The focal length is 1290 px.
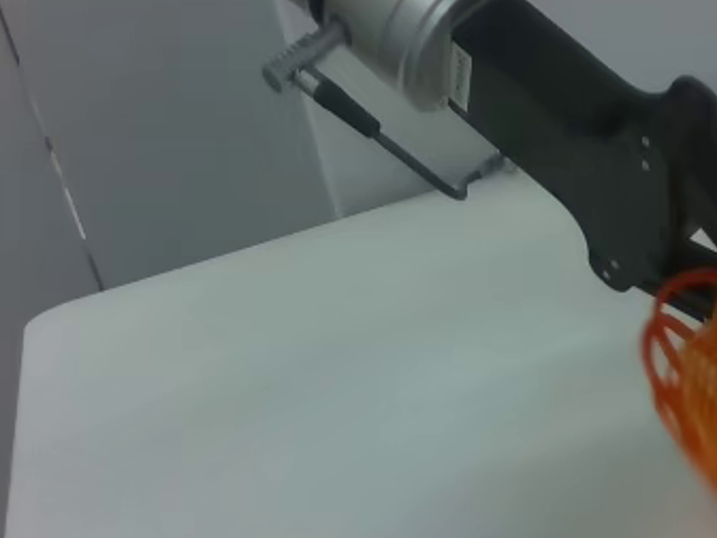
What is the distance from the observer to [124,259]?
1.146 m

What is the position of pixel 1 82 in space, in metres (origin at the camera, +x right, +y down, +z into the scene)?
(-0.291, -0.152, 1.108)

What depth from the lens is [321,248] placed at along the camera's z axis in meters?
0.776

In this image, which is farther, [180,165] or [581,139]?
[180,165]

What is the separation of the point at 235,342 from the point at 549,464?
0.246 m

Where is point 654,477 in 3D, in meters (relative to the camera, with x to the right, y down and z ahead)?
(0.095, 0.067, 0.406)

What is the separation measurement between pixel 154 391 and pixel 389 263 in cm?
16.4

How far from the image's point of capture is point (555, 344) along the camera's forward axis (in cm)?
53.5

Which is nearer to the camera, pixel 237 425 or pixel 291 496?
pixel 291 496

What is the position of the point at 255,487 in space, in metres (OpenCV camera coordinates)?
(-0.038, 0.081, 0.478)

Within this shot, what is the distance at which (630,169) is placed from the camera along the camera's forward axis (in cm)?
35.5

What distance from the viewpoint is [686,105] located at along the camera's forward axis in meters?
0.342

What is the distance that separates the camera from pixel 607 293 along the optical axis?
572 millimetres

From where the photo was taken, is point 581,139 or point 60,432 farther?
point 60,432

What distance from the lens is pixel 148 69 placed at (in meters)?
1.106

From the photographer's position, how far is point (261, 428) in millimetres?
533

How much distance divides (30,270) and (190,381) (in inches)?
23.05

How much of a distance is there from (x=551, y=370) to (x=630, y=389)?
0.044 meters

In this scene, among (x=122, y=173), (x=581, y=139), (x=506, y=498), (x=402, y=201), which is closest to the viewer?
(x=581, y=139)

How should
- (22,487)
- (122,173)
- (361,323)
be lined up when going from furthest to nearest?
(122,173)
(361,323)
(22,487)

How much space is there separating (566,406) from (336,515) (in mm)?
97

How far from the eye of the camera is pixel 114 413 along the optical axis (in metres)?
0.594

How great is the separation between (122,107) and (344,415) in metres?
0.648
